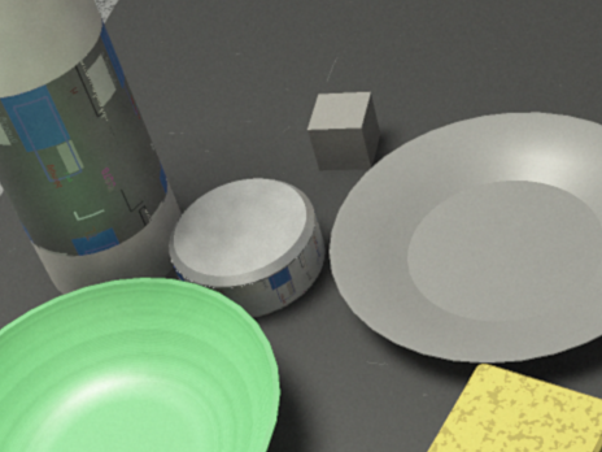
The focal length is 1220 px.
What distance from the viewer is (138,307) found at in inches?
26.21

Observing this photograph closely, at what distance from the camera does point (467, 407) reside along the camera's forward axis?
22.62 inches

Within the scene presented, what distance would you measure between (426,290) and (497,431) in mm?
119

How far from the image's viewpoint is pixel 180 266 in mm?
675

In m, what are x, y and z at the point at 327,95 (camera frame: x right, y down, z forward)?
(0.016, -0.080, 0.755)

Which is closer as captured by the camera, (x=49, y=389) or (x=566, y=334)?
(x=566, y=334)

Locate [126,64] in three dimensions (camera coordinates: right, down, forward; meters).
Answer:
(-0.127, -0.118, 0.892)

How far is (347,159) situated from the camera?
0.746 metres

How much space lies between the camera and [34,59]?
1.975 ft

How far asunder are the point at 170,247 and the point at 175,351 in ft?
0.212

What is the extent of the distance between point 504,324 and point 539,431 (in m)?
0.086

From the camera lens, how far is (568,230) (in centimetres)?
66.8

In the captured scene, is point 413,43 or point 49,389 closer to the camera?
point 49,389

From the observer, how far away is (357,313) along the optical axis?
0.637 metres

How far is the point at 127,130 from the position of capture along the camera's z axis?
66.4cm

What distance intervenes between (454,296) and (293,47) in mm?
277
